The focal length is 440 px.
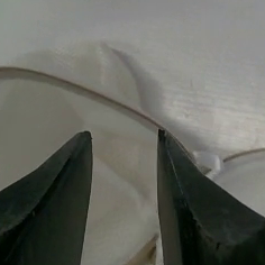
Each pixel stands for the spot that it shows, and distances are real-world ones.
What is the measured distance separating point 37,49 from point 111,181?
0.154 metres

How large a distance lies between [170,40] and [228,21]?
0.160 ft

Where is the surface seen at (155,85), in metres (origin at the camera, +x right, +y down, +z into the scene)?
(0.018, -0.037, 0.347)

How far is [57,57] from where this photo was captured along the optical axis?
1.308ft

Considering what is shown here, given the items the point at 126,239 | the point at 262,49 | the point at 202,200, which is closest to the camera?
the point at 202,200

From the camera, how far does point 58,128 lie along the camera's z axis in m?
0.322

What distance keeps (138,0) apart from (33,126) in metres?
0.143

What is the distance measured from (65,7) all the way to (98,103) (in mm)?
159

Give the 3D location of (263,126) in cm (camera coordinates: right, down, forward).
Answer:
(8.9, -0.4, 29.9)

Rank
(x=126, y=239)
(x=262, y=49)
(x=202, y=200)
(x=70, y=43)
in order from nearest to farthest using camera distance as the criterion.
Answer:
(x=202, y=200), (x=262, y=49), (x=126, y=239), (x=70, y=43)

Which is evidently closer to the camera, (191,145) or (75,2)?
(191,145)

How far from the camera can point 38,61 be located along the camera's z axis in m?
0.410

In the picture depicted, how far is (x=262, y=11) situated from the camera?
1.025ft

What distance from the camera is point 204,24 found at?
1.097 ft

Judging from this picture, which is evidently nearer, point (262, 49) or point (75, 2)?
point (262, 49)

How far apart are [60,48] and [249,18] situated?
0.175 meters

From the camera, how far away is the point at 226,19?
326mm

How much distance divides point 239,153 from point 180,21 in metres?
0.116

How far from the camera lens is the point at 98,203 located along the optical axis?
13.91 inches

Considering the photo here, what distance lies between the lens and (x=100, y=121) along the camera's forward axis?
0.320 m

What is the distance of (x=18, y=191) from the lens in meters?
0.097

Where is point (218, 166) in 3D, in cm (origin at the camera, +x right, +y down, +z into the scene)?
(5.9, 2.3, 30.6)
